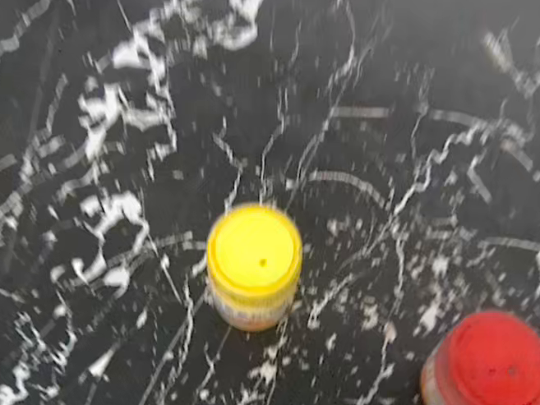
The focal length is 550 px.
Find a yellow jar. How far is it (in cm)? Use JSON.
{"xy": [251, 266], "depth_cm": 18.6}
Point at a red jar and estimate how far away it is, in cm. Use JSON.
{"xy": [485, 374], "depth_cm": 17.4}
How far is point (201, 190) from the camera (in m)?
0.239
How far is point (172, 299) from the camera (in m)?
0.217
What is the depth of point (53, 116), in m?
0.252
